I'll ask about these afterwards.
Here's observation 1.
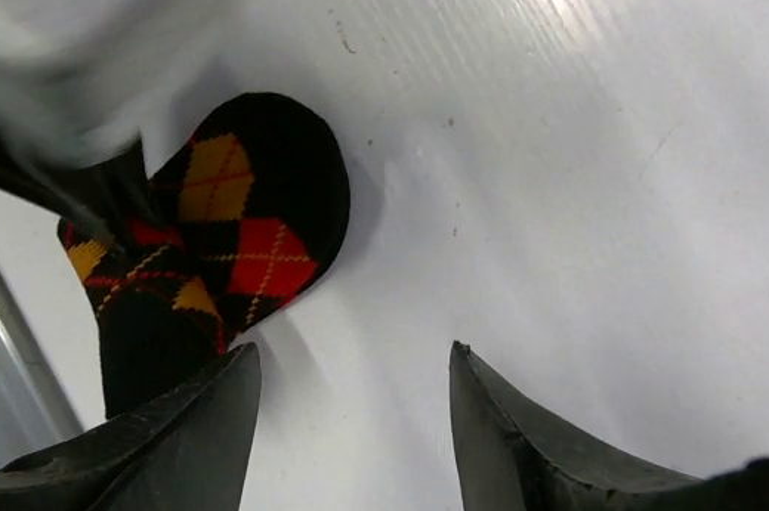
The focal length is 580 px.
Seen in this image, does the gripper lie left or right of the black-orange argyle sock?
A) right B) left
A
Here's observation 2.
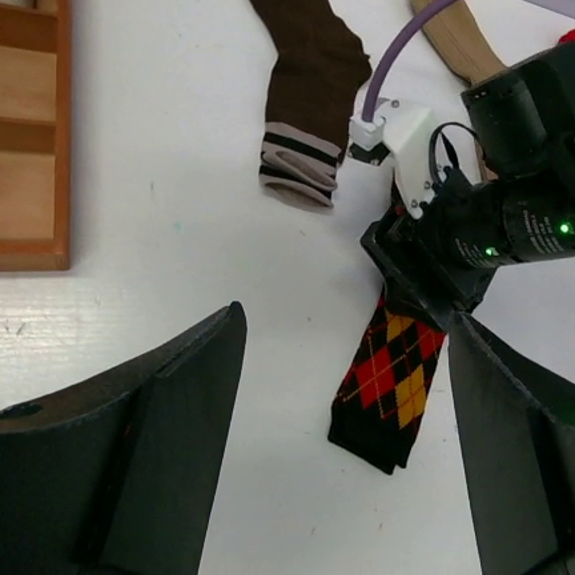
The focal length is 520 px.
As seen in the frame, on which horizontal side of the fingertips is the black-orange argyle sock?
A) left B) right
B
